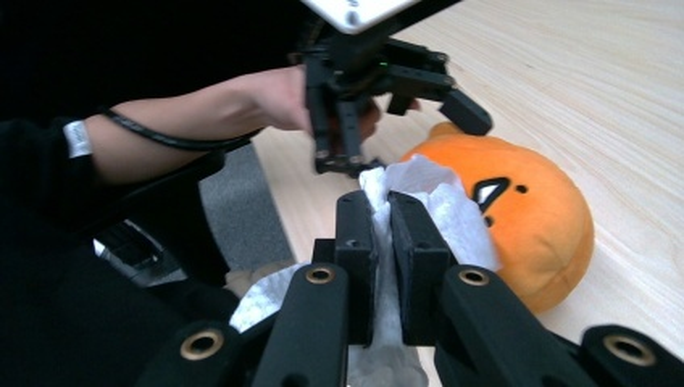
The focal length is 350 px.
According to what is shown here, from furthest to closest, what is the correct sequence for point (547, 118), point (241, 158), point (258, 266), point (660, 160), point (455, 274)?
point (241, 158), point (258, 266), point (547, 118), point (660, 160), point (455, 274)

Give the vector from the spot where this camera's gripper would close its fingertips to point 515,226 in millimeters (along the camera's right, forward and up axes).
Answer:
(78, 63, -10)

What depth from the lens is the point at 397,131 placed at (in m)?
0.41

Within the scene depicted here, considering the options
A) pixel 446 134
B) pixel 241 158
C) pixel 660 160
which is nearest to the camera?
pixel 446 134

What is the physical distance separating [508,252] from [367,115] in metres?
0.15

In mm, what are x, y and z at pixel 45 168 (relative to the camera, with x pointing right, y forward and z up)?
(-270, 318, 23)

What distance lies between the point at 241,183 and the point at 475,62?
1.23 meters

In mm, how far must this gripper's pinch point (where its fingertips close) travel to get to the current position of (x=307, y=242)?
231

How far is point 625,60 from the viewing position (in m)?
0.37

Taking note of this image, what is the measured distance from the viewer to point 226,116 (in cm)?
33.2

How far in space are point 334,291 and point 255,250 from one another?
1.23 m

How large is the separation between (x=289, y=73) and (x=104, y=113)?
21.1 centimetres

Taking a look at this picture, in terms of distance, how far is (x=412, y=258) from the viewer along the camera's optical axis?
75mm

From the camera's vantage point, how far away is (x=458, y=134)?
0.24m

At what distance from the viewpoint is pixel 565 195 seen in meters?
0.18

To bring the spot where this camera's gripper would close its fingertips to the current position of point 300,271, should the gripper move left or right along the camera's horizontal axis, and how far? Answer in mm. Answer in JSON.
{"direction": "left", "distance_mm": 17}

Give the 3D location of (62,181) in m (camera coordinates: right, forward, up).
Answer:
(-0.268, 0.334, 0.011)

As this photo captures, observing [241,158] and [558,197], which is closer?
[558,197]

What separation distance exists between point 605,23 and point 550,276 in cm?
41.2

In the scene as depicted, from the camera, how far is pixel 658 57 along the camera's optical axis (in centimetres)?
36.1

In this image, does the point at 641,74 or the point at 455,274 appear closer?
the point at 455,274

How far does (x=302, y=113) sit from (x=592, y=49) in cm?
36.1

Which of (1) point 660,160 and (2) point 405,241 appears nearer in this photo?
(2) point 405,241

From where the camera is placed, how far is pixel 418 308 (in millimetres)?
77

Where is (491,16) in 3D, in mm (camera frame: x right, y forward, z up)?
(220, 512, 259)

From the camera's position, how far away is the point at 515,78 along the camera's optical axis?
1.330ft

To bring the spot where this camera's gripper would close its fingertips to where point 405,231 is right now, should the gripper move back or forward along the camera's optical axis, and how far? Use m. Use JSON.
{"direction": "back", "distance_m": 0.030}
